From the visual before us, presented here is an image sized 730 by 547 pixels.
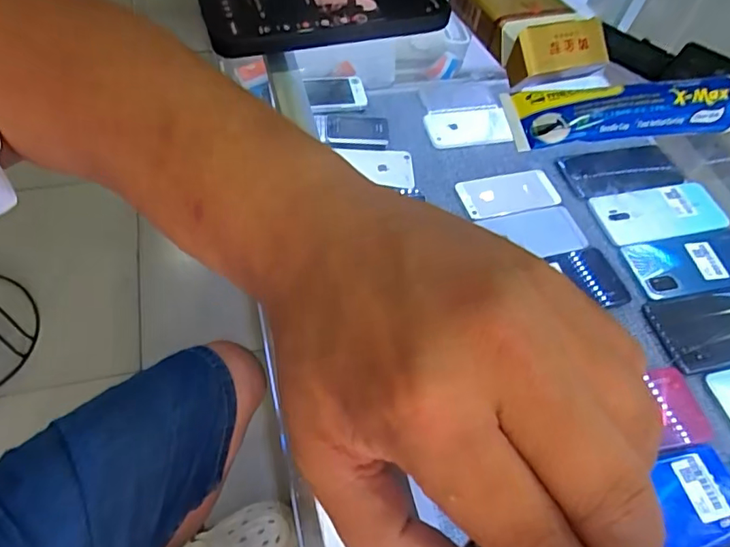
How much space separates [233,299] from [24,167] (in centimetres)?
67.5

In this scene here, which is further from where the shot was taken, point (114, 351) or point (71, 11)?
point (114, 351)

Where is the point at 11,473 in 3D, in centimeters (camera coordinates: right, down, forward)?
(-34.1, 19.4, 50.1)

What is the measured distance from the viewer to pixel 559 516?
0.13 metres

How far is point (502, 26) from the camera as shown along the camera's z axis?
11.91 inches

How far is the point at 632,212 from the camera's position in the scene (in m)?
0.63

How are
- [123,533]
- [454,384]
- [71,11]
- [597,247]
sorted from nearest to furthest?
1. [454,384]
2. [71,11]
3. [123,533]
4. [597,247]

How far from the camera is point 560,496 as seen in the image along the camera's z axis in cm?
12.6

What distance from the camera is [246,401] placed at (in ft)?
2.11

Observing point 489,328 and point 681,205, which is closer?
point 489,328

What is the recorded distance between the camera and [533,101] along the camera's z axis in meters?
0.29

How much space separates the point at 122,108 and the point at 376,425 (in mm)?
175

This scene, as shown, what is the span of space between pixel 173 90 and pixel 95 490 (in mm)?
452

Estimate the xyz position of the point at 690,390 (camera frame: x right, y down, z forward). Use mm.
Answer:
(317, 114, 518)

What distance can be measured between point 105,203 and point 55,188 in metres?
0.14

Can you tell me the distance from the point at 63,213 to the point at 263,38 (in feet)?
4.27

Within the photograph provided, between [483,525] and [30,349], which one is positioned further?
[30,349]

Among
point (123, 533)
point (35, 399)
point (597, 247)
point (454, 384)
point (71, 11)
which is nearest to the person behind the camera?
point (454, 384)

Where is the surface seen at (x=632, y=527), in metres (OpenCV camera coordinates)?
(0.062, 0.059, 0.124)

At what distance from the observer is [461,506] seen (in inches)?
4.95

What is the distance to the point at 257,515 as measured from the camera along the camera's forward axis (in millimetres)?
948

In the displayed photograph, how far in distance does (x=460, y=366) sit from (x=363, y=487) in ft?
0.18

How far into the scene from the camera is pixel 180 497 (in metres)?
0.56
